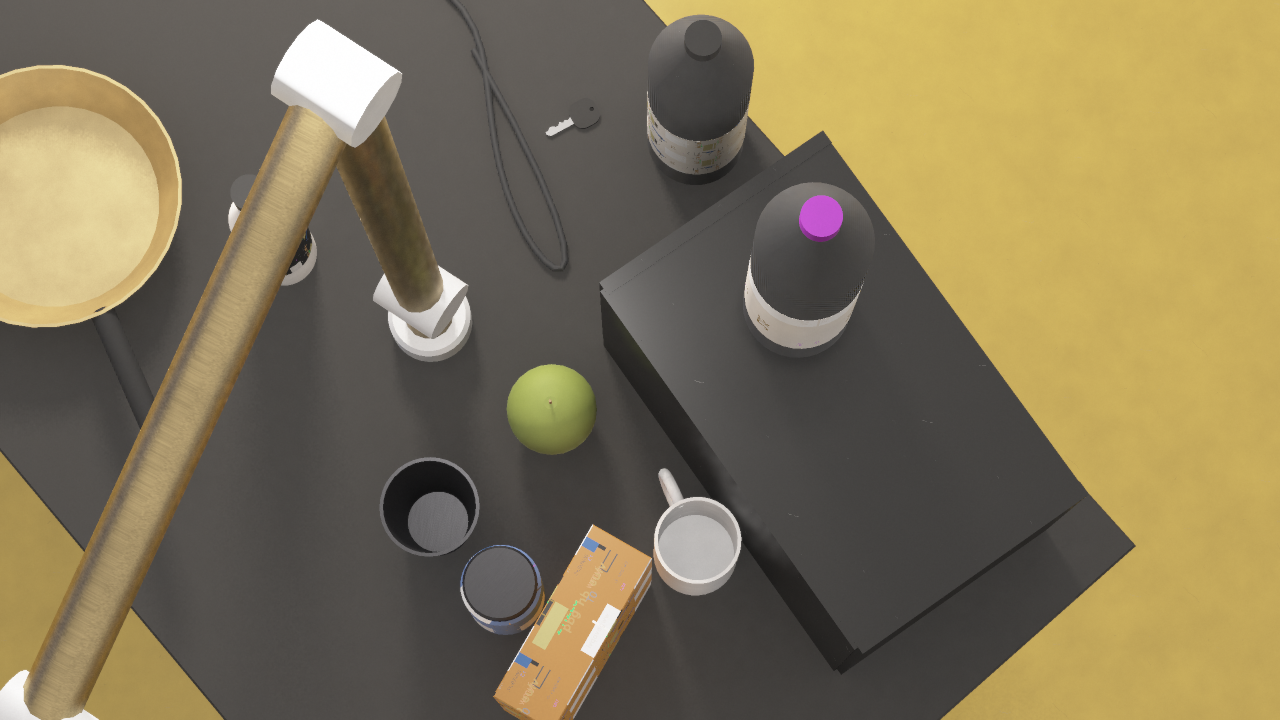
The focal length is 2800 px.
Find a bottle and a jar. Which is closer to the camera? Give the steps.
Bottle: pixel (807, 268), depth: about 200.5 cm
Jar: pixel (502, 589), depth: about 234.7 cm
Compare the depths: 200.5 < 234.7
Answer: bottle
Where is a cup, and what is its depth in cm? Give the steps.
Location: (429, 507)
Opposite edges: (407, 551), (451, 462)
Size in the image = sqrt((451 - 407)^2 + (551 - 462)^2) = 99 px
True size: about 9.0 cm
Depth = focal length * true size / size in the image = 2800 * 9.0 / 99 = 254.5 cm
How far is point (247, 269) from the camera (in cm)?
174.7
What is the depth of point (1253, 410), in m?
3.104
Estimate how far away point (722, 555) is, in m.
2.468
